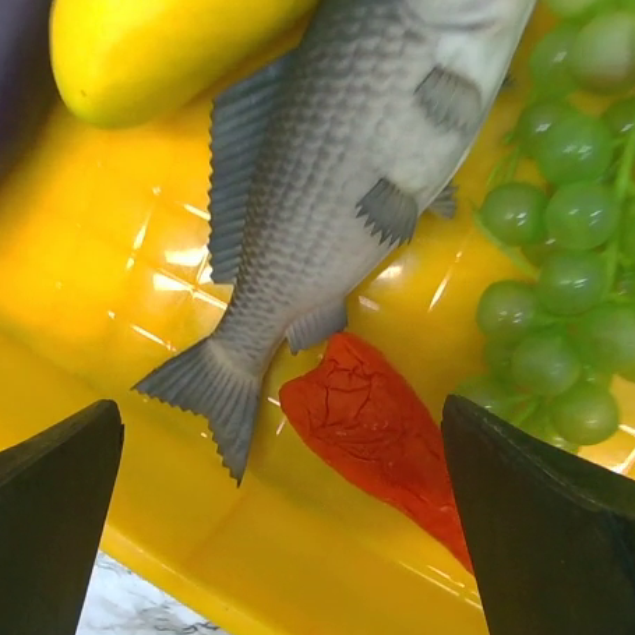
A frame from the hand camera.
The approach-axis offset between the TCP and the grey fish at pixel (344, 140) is 0.059m.
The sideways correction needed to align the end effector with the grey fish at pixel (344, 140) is 0.018m to the right.
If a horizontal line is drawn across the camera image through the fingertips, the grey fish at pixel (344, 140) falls above it.
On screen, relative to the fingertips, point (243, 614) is lower.
